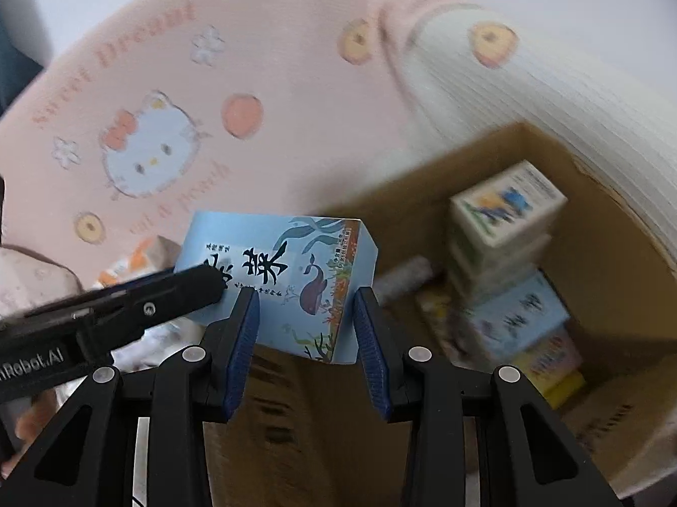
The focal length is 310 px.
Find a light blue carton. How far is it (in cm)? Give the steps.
Pixel: (306, 268)
Edge pixels: (259, 343), (286, 216)
Size in pixels = sqrt((286 - 259)^2 + (343 - 216)^2) = 130 px
Physical size ≈ 5.5 cm
Distance = focal length * physical size / size in pixels = 310 * 5.5 / 130 = 13.1 cm
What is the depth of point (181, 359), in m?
0.068
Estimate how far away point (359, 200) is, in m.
0.241
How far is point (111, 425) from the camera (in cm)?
4.4
